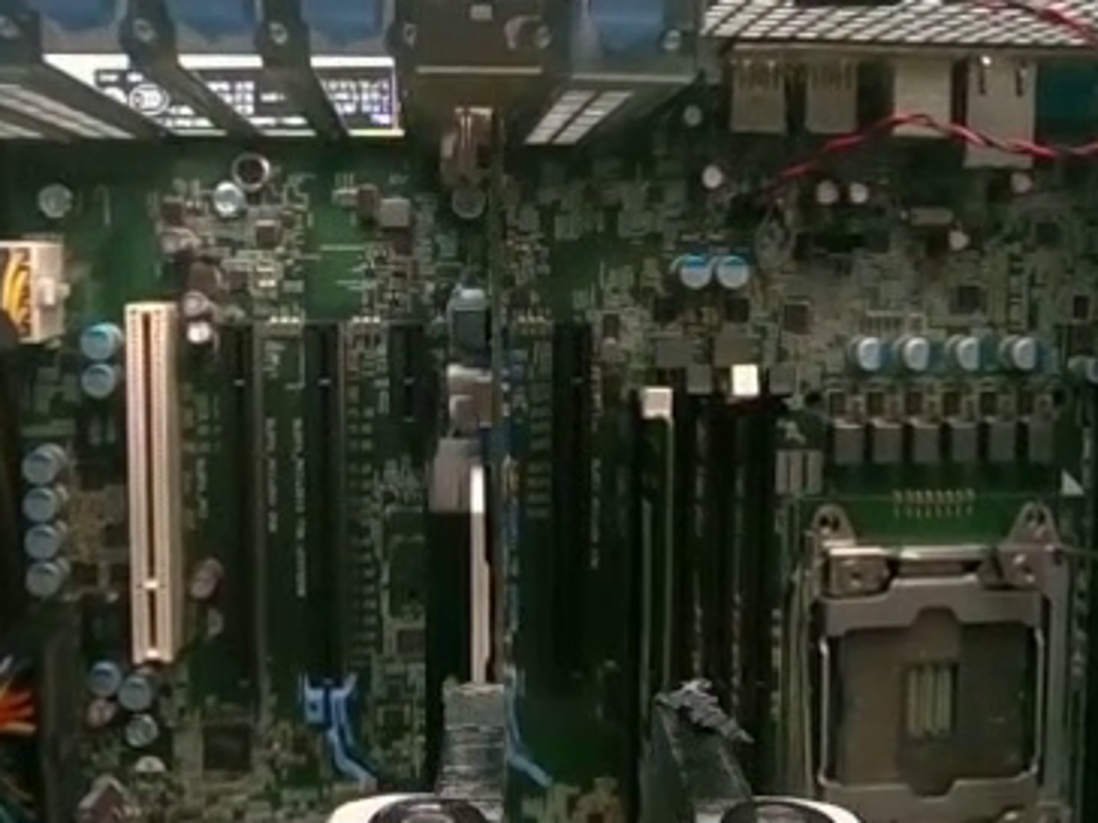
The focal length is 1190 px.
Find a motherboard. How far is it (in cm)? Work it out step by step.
Pixel: (598, 426)
Opposite edges: (56, 615), (1079, 537)
Apparent size = √((1079 - 56)² + (615 - 537)²) = 1026 px
True size ≈ 26.3 cm
Distance = focal length × true size / apparent size = 1190 × 26.3 / 1026 = 30.5 cm
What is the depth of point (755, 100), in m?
0.28
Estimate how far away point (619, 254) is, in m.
0.30
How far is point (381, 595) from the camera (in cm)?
29.9
